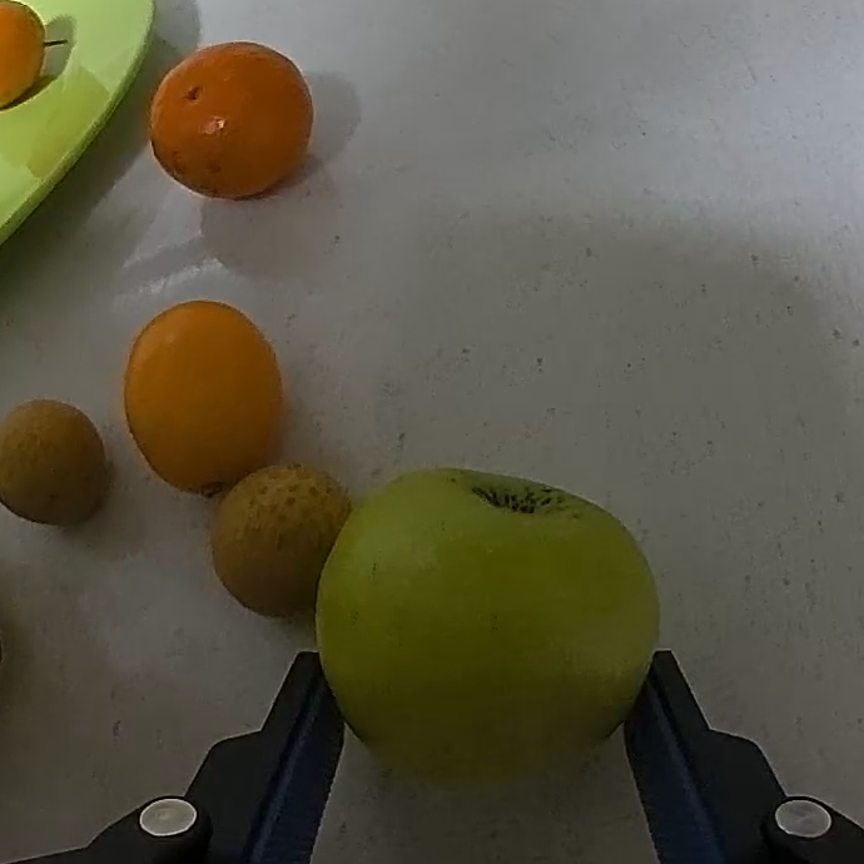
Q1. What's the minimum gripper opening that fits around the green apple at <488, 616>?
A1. It's about 4.6 centimetres across.

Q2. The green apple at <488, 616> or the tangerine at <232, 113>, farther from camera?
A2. The tangerine is further.

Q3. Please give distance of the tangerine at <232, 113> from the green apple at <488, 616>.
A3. Roughly 13.7 centimetres in a straight line.

